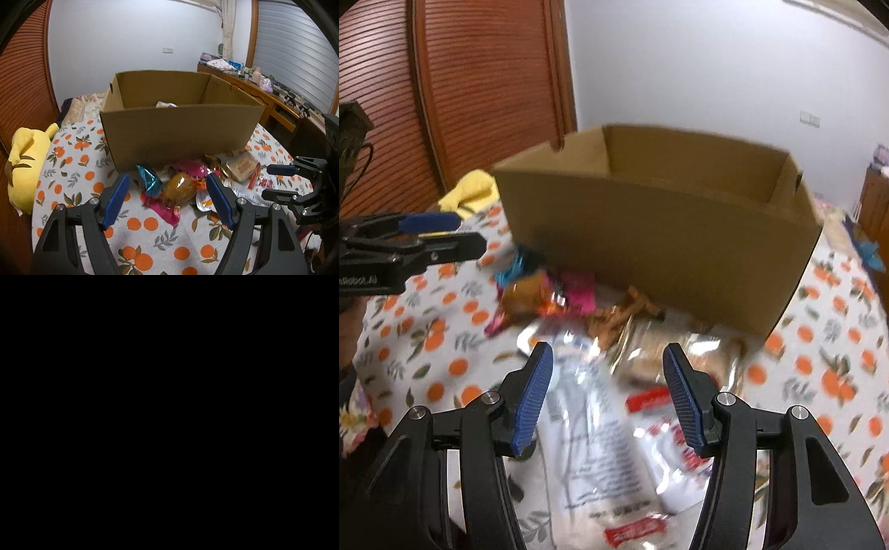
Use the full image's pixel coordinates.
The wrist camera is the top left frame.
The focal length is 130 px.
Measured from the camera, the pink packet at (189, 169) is 21.1 cm away.
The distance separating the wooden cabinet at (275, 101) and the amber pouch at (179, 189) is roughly 137.8 cm.
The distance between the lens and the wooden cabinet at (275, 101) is 93.1 cm.
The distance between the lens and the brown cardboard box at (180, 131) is 18.7 cm.
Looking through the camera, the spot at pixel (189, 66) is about 200.5 cm away.
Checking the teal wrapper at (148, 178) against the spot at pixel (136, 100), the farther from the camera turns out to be the spot at pixel (136, 100).
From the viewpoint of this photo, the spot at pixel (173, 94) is 38.8 cm away.
